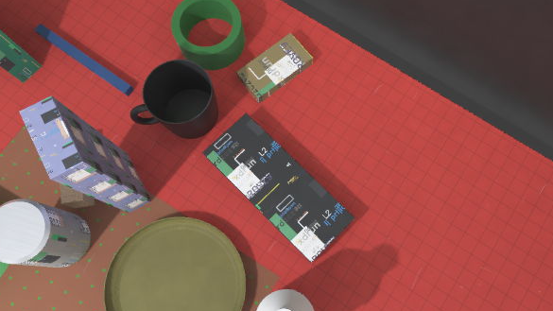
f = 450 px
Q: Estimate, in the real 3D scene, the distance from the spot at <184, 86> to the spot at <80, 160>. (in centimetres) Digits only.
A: 26
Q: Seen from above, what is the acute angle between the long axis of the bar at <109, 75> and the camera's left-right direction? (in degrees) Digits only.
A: 36
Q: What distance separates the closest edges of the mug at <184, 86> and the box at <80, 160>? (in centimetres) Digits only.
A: 4
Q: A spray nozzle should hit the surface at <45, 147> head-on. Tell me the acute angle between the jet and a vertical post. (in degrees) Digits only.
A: 0
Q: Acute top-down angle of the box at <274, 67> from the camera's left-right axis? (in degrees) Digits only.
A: 38
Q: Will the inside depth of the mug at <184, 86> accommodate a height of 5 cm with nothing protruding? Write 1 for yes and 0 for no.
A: 1
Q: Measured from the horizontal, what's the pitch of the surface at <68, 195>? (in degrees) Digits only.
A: 0
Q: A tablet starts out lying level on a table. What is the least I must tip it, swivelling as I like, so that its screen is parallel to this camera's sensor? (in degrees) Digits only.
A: 17
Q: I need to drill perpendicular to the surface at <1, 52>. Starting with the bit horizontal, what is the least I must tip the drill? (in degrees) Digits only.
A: 0
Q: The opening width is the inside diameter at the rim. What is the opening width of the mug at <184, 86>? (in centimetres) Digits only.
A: 9
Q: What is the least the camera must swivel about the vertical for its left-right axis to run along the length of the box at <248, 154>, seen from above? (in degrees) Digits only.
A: 46
